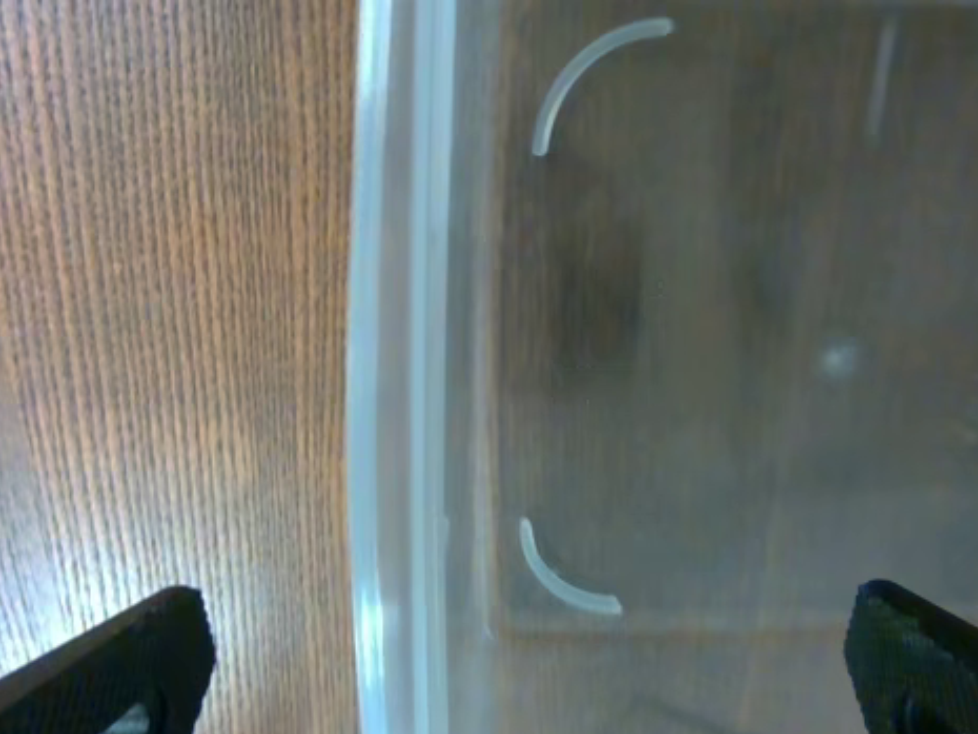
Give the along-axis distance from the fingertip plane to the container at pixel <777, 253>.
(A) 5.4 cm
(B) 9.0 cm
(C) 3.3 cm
(B) 9.0 cm
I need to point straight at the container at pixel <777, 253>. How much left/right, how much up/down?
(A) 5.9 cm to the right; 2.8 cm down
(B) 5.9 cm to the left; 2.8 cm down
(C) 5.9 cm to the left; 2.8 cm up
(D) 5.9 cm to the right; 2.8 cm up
(D) 5.9 cm to the right; 2.8 cm up
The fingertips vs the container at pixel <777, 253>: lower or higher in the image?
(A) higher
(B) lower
(B) lower
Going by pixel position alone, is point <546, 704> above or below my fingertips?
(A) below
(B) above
(A) below
